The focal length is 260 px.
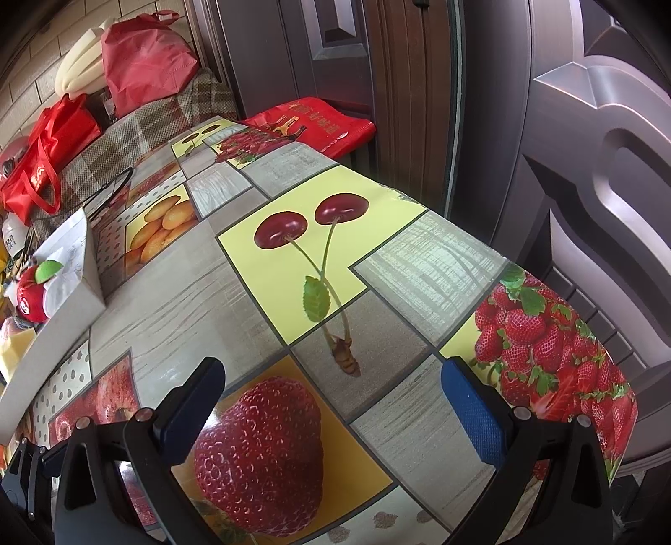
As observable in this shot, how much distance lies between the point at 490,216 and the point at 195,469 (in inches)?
19.29

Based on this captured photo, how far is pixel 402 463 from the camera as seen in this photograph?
87mm

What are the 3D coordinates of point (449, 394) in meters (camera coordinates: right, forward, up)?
(0.049, 0.094, -0.048)

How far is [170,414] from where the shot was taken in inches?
2.48

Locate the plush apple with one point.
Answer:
(32,294)

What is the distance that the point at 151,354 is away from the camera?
13.5 centimetres

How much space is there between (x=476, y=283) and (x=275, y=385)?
117 millimetres

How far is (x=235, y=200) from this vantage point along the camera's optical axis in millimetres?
215

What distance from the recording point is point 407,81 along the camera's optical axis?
0.223 m

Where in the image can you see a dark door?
(587,146)

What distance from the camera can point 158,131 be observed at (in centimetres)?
46.6

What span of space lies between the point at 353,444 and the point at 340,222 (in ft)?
0.441

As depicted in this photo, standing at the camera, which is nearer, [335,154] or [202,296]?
[202,296]

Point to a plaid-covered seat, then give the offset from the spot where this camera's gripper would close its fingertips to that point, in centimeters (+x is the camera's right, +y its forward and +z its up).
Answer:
[138,139], offset (-51.8, 32.6, 41.8)

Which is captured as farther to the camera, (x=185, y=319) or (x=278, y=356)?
(x=185, y=319)

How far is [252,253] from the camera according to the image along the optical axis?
17.1 cm

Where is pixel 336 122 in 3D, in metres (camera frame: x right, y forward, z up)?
(0.007, 0.525, 0.380)

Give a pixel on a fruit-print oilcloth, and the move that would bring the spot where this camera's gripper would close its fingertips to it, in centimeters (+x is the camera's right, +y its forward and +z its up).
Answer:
(335,260), offset (0.0, 2.5, 5.0)

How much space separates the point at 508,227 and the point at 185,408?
1.542ft

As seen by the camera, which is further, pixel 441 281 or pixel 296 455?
pixel 441 281

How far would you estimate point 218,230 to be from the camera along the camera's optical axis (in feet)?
0.641
